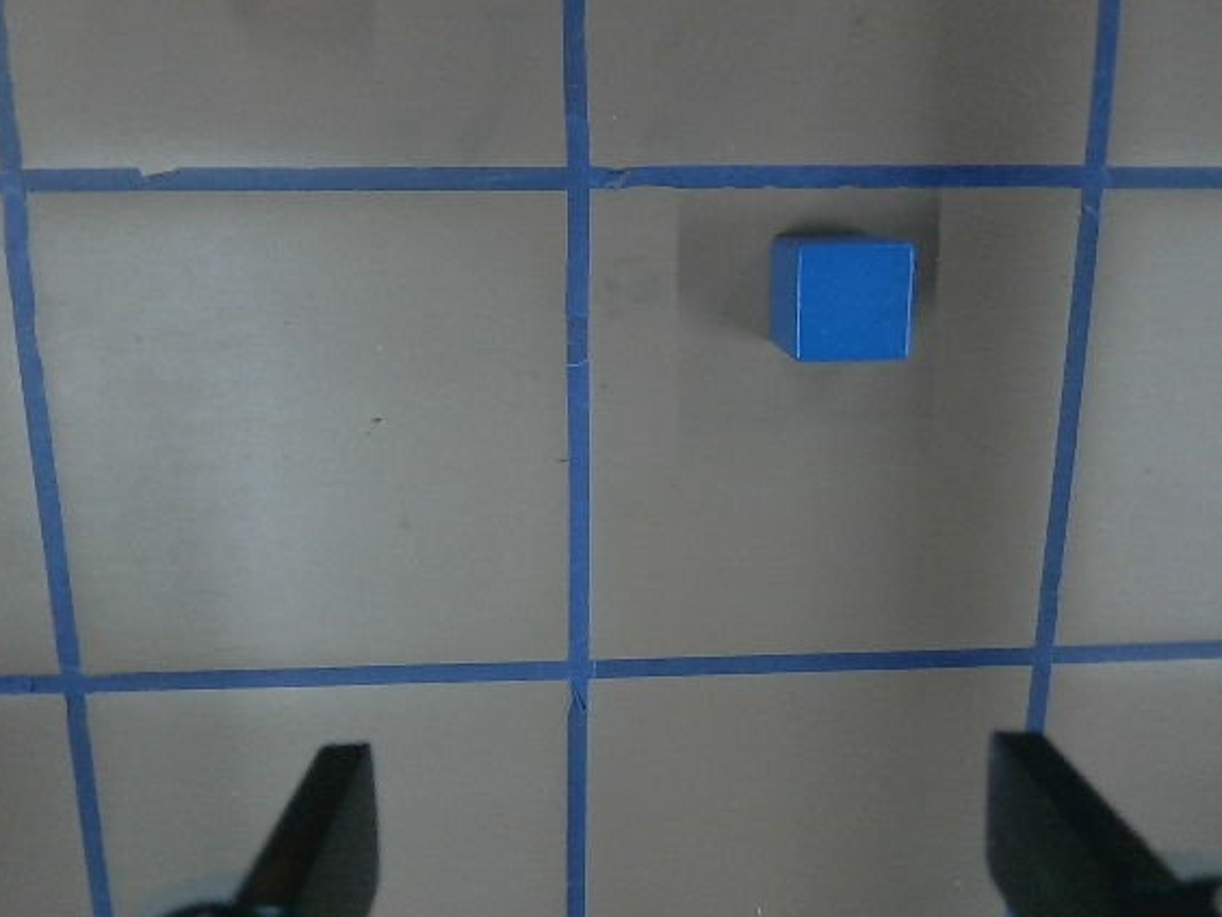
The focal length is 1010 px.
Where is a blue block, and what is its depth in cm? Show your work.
Pixel: (843, 289)
Opposite edges: (772, 299), (911, 299)
Apparent size = 911 - 772 = 139 px
Real size ≈ 5.9 cm
Depth = focal length × real size / apparent size = 1010 × 5.9 / 139 = 42.9 cm
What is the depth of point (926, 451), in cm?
48.6
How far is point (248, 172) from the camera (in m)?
0.439
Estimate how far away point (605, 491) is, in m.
0.481
